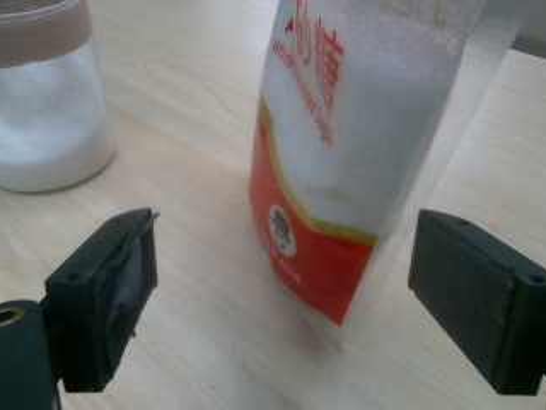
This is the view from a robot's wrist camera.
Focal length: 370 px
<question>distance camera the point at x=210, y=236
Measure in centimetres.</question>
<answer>19.6 centimetres.</answer>
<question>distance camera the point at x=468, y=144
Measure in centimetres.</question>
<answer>28.4 centimetres.</answer>
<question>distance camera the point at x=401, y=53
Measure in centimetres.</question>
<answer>8.7 centimetres.</answer>
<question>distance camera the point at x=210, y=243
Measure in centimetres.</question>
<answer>19.3 centimetres.</answer>
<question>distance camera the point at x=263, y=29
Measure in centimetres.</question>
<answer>41.2 centimetres.</answer>
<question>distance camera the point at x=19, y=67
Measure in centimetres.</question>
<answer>15.6 centimetres.</answer>
